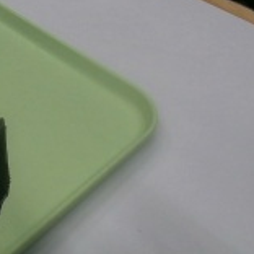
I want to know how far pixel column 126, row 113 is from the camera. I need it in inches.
The camera is 9.6 in from pixel column 126, row 113.
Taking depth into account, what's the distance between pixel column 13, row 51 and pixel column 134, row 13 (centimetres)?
Roughly 14.8 cm.
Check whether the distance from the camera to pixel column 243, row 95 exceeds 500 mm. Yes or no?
no
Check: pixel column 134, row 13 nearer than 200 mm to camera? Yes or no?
no
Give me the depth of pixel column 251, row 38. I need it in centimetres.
Its depth is about 38.0 cm.
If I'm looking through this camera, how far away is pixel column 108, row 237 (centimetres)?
About 17.7 cm.
